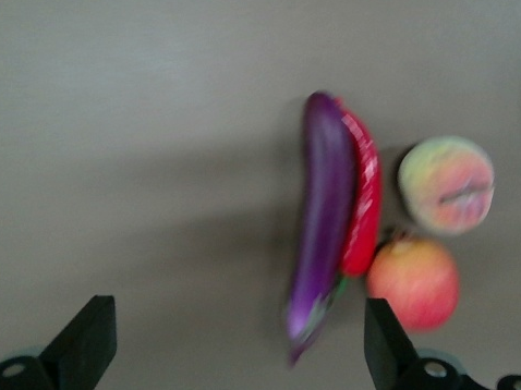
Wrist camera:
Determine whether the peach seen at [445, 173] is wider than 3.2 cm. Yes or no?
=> Yes.
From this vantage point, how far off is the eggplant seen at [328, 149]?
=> 35.3 cm.
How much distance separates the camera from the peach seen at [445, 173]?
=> 35.1 cm.
